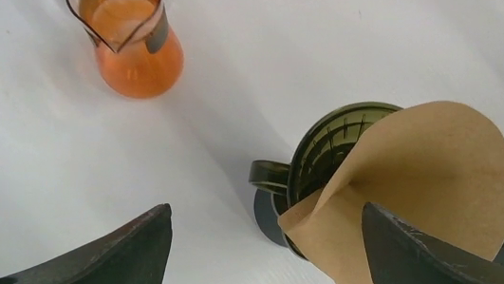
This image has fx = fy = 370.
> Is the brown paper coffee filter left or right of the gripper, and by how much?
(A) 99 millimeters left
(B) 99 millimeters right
B
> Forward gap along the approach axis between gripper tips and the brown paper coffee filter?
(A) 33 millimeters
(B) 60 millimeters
B
